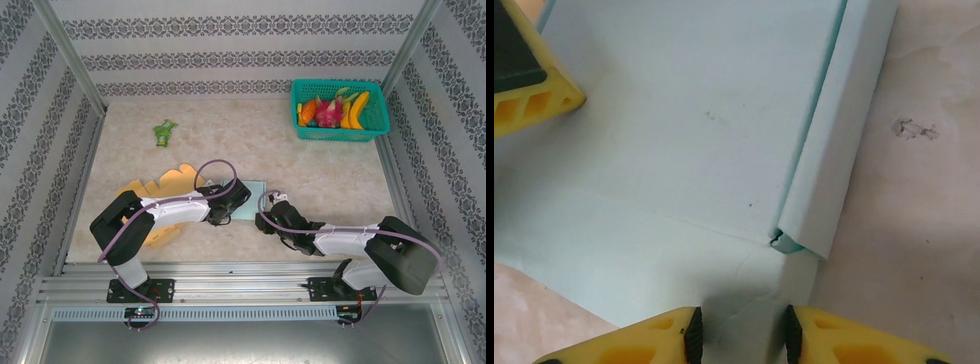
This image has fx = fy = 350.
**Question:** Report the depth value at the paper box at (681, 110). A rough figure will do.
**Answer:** approx. 11 cm

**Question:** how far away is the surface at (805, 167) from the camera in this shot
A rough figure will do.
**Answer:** approx. 9 cm

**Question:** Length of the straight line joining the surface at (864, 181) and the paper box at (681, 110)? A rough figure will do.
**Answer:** approx. 6 cm

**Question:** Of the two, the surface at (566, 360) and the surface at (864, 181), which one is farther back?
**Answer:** the surface at (864, 181)

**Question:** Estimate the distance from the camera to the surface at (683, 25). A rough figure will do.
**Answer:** approx. 12 cm

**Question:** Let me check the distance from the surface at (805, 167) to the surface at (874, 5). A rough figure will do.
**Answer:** approx. 5 cm

